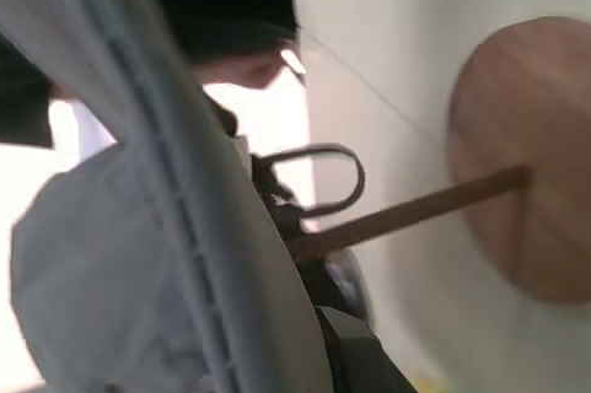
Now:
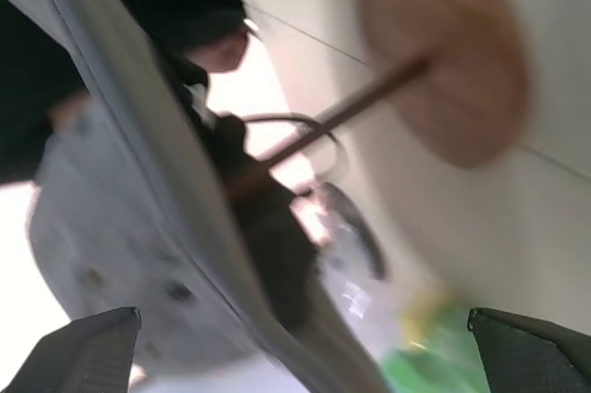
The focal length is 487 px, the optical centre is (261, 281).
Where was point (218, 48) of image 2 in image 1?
[250, 61]
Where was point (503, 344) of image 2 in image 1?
on the gripper
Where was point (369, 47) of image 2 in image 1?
[452, 130]
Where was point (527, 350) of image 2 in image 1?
on the gripper
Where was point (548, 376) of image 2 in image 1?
on the gripper
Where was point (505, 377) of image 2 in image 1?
on the gripper
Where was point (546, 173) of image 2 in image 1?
out of view
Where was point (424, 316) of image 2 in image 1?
out of view
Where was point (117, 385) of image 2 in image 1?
on the gripper
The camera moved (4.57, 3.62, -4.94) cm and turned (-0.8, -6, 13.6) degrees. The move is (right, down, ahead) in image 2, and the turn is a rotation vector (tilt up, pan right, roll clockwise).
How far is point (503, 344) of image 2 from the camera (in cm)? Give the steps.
Same point in image 1: it moves with the camera, so can't triangulate
Depth by eye ~ 9.2 cm
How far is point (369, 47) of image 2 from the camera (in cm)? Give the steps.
Same point in image 1: (452, 130)
Lens distortion: small
Without the rotation = (452, 130) rotated by (0.8, 6, -13.6) degrees = (470, 67)
Shift in x = 470 - 369 = 101 px
Pixels from centre = 470 - 261 = 209 px
Depth = (focal length * move right - pixels from centre * move ahead) / shift = (487 * 4.57 - 209 * (-4.94)) / 101 = (2225.59 - (-1032.46)) / 101 = 3258.05 / 101 = 32.3 cm
